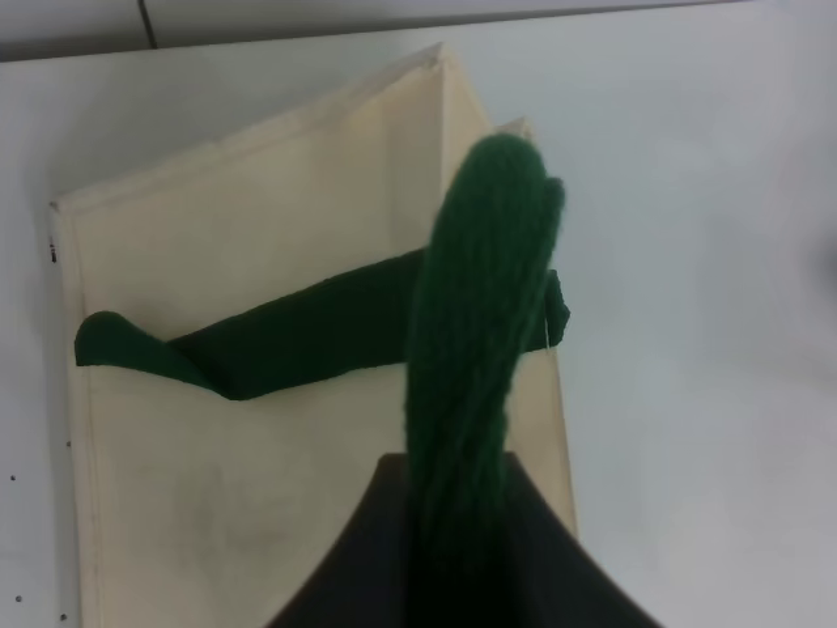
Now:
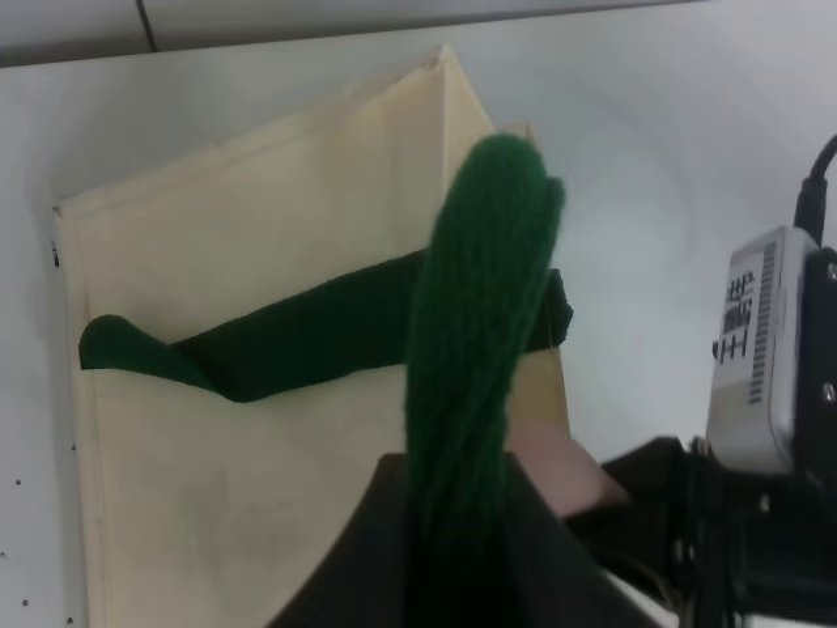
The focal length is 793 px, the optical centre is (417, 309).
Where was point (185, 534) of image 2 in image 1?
[179, 532]
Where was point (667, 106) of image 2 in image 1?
[667, 108]
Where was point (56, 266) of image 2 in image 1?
[54, 262]
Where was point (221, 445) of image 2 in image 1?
[217, 443]
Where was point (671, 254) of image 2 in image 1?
[670, 255]
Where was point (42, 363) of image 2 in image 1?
[38, 359]
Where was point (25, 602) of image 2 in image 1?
[18, 598]
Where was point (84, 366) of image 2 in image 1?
[80, 363]
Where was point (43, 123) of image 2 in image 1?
[42, 119]
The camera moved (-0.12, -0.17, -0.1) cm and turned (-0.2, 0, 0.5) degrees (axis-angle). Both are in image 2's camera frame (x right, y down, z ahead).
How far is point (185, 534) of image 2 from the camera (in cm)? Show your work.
Match in image 1: (179, 532)
Lens distortion: small
Corrected for the turn = (179, 532) rotated by (0.2, 0, -0.5) degrees = (181, 531)
Shift in x = 181 - 185 = -4 px, too small to triangulate
Depth ~ 42.2 cm
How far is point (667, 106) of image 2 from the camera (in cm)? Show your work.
Match in image 1: (667, 108)
Lens distortion: small
Corrected for the turn = (667, 108) rotated by (0.2, 0, -0.5) degrees = (665, 103)
Shift in y = 103 - 106 = -3 px, too small to triangulate
Depth ~ 48.6 cm
